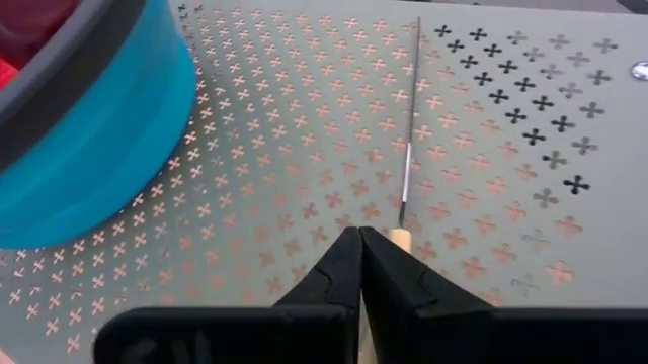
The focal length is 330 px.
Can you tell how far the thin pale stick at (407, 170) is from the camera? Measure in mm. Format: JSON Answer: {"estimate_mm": 135}
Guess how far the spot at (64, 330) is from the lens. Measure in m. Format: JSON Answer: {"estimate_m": 0.143}
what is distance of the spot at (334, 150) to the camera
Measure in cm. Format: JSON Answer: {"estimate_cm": 14.8}
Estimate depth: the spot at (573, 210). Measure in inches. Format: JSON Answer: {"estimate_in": 4.4}
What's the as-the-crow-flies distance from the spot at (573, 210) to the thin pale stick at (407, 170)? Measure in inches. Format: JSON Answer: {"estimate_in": 2.3}
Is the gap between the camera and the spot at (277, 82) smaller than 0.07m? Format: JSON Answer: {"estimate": false}
